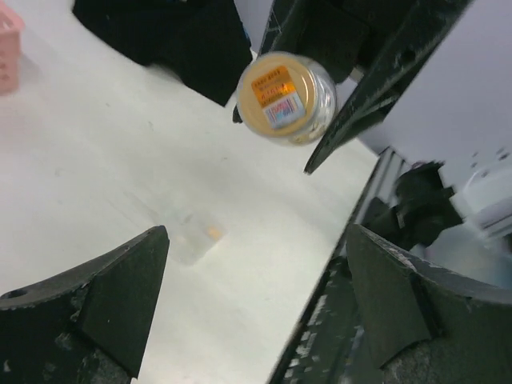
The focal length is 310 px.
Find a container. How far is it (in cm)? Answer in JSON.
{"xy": [285, 91], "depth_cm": 14.1}
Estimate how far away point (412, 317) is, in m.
0.085
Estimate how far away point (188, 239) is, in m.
0.354
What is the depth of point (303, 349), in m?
0.340
